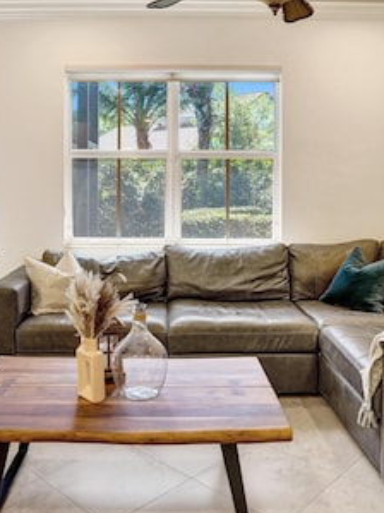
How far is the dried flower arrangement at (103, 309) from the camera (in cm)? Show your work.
Endpoints: (81, 270), (81, 341)
Actual span ≈ 29.8 cm
Span in pixels = 341 - 270 = 71 px
Focal length ≈ 510 px
Distance = focal length * actual span / span in pixels = 510 * 29.8 / 71 = 214.1 cm
